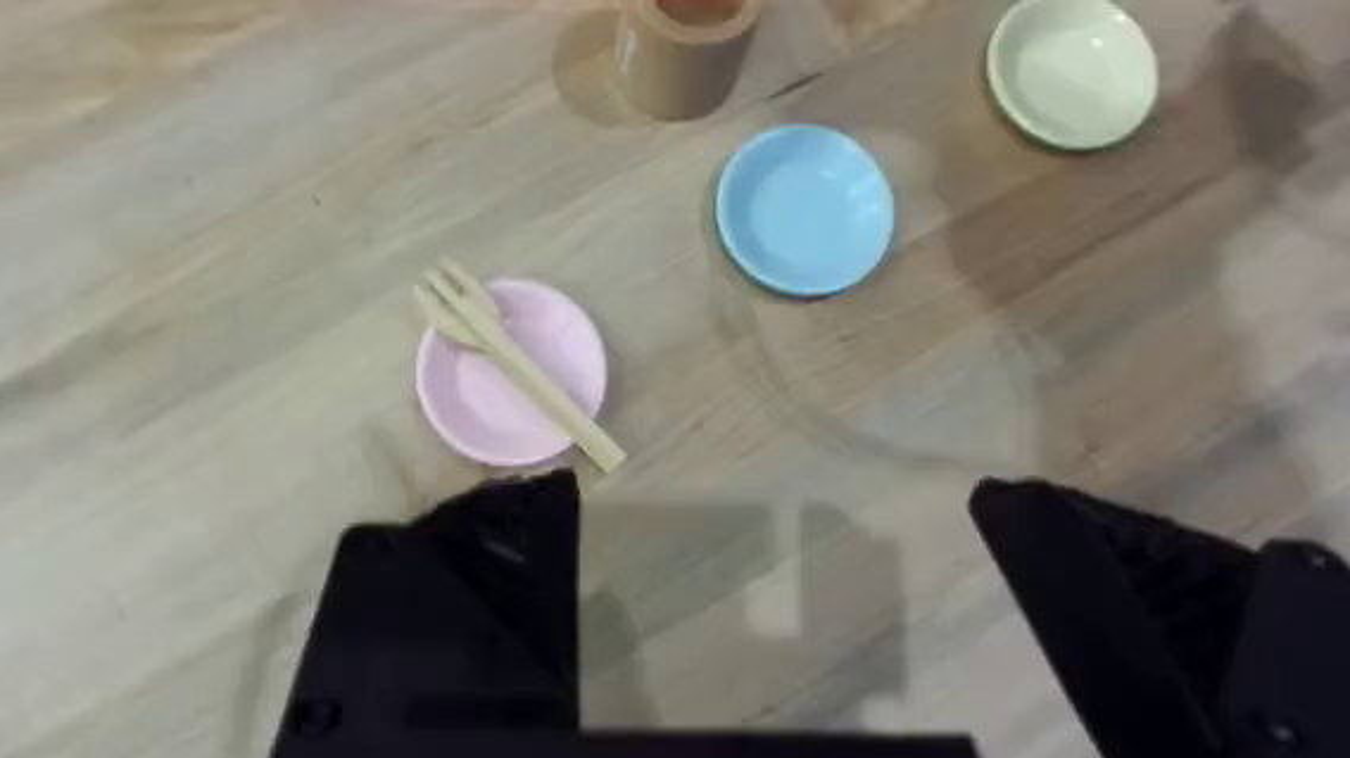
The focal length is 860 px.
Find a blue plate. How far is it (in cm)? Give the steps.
Pixel: (804, 188)
Edges: (716, 211), (892, 211)
Span in the image = 892 - 716 = 176 px
Real span: about 7.9 cm
Depth = focal length * real span / span in the image = 860 * 7.9 / 176 = 38.6 cm
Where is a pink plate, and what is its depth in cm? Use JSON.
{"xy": [486, 417], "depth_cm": 36.3}
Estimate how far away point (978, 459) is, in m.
0.377
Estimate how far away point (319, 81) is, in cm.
38.9
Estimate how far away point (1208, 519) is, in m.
0.378
